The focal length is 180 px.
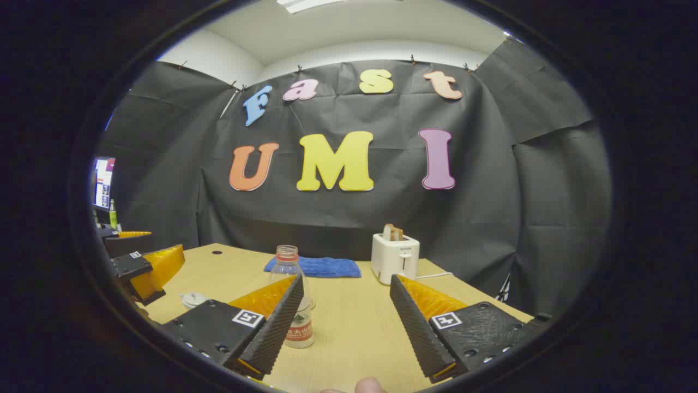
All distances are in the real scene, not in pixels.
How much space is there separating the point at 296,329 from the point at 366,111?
959 mm

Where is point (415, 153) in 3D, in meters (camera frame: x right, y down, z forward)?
(0.302, -0.301, 0.717)

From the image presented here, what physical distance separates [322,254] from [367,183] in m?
0.408

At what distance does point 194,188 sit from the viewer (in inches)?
30.19

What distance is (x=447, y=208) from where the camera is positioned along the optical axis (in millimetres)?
700

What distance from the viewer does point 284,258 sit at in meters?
0.226

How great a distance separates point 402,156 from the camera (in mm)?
729

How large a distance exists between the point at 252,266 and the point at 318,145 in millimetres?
669

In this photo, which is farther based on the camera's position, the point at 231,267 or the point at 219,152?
the point at 219,152

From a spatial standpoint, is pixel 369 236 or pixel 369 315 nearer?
pixel 369 315

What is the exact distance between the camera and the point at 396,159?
28.93 inches

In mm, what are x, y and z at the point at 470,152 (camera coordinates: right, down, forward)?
(588, -328, 662)

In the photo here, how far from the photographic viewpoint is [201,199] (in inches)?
32.44

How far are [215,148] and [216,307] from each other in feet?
4.019

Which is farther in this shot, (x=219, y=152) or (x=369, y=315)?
(x=219, y=152)

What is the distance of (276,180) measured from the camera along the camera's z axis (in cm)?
80.0

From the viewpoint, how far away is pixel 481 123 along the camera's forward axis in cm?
61.9

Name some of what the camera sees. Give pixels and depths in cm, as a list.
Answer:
- blue cloth (319, 267): 66.1 cm
